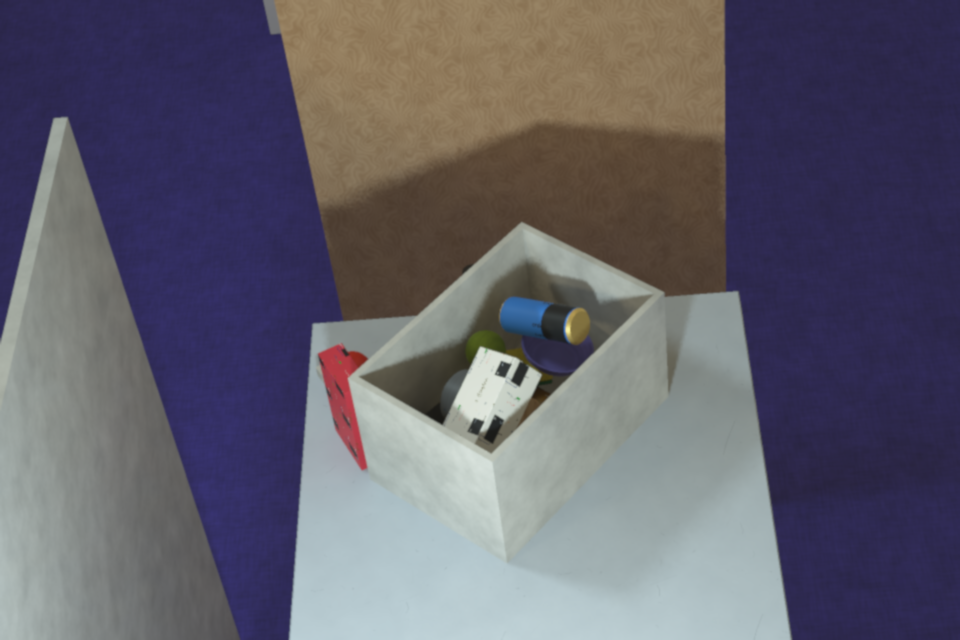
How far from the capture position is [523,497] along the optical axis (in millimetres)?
2539

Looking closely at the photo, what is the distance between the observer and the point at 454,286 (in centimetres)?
266.4

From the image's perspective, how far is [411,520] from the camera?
8.708 feet

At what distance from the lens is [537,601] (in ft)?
8.314

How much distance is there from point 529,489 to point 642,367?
26.0cm

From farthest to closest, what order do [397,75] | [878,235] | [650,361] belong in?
[878,235]
[397,75]
[650,361]

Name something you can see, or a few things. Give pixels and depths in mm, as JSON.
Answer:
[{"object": "can", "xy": [544, 320], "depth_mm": 2647}]

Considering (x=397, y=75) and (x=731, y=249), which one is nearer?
(x=397, y=75)

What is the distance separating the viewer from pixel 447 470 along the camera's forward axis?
252.9 cm

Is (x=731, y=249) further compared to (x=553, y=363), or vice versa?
(x=731, y=249)

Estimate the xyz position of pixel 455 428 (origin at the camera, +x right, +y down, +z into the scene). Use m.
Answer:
(-0.033, 0.147, 2.519)

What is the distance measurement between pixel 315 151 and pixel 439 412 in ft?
2.019

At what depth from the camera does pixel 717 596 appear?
8.238ft

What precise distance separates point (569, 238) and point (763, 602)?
94.0cm

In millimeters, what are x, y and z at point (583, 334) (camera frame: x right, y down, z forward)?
(147, 21, 2646)

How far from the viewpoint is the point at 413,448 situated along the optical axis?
8.390ft

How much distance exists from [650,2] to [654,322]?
0.561 metres

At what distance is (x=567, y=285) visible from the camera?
9.017ft
